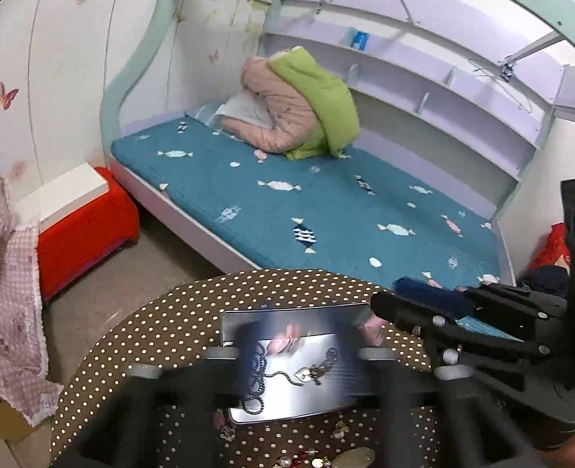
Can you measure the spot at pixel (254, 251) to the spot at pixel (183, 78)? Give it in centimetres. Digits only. 116.7
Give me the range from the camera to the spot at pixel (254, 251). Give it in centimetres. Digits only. 73.9
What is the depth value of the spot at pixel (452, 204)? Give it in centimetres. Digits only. 128.6
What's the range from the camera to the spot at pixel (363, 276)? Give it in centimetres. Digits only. 74.1
